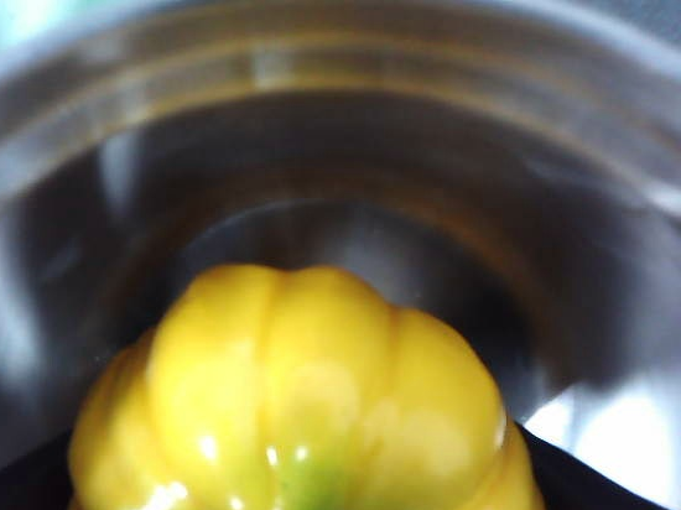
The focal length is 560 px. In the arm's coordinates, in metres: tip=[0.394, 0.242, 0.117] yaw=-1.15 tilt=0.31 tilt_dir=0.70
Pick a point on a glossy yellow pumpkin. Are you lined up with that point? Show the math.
Glossy yellow pumpkin: pixel (303, 433)
Going straight down, the gripper lands at: (299, 429)
Error right in the picture: about 0.004 m
Error up in the picture: about 0.016 m
Picture right, in the arm's axes = (cos(yaw), sin(yaw)) = (cos(-1.15), sin(-1.15)) = (0.408, -0.913)
Picture up, in the arm's axes = (-sin(yaw), cos(yaw)) = (0.913, 0.408)
Move = error right * picture right + error up * picture up = 0.004 * (0.408, -0.913) + 0.016 * (0.913, 0.408) = (0.016, 0.003) m
New position = tip + move = (0.394, 0.242) + (0.016, 0.003) = (0.410, 0.245) m
Length of the move = sqrt(0.016^2 + 0.003^2) = 0.016 m
Lined up (within 0.02 m)? 0.016 < 0.02, so yes
